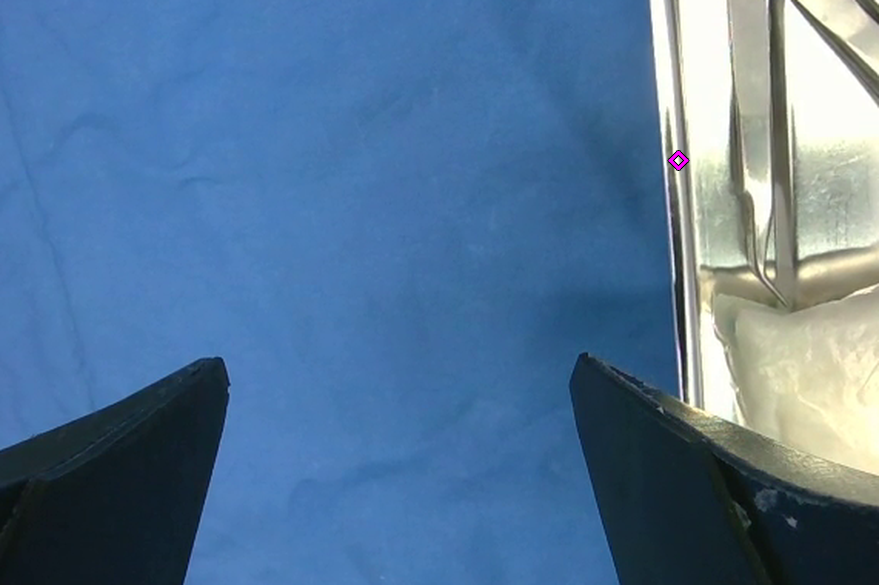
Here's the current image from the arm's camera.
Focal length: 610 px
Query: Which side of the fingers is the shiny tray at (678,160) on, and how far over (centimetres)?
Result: 8.7 centimeters right.
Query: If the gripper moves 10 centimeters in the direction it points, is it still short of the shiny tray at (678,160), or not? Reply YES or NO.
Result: NO.
